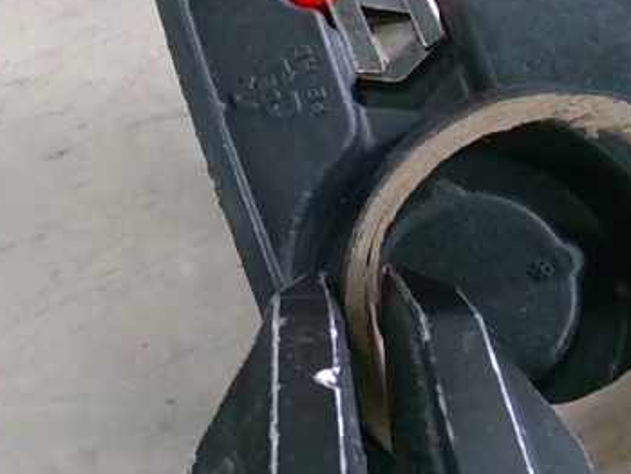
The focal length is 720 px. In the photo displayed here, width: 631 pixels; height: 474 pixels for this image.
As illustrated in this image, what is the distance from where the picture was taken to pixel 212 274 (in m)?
0.128

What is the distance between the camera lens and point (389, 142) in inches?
4.67

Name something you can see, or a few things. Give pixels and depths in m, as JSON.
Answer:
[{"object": "tape roll", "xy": [566, 266], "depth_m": 0.112}]

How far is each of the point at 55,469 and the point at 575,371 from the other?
87 millimetres

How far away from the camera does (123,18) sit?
14.3cm

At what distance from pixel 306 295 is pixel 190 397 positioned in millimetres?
45

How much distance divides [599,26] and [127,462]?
0.358 ft

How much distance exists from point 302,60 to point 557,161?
0.146 feet

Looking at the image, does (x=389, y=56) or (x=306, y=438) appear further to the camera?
(x=389, y=56)

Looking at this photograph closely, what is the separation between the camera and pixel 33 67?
0.141 metres

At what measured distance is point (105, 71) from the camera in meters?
0.140

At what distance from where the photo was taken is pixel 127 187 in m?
0.134

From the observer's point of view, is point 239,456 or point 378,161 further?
point 378,161

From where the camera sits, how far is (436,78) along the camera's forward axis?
124 mm

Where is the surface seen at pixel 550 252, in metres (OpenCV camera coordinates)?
(0.036, 0.002, 0.112)

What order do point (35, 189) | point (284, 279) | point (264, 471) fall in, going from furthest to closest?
point (35, 189), point (284, 279), point (264, 471)

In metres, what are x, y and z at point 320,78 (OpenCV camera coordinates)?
(0.001, -0.027, 0.119)

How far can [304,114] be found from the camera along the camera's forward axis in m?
0.117
